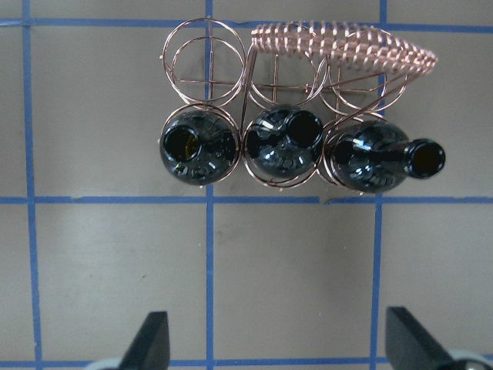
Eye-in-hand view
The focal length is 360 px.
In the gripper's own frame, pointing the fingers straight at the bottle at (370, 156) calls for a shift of 96 millimetres to the right and 69 millimetres up.
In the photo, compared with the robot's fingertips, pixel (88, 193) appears higher.
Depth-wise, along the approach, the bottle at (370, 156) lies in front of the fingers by 163 millimetres.
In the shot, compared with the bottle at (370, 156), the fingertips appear lower.
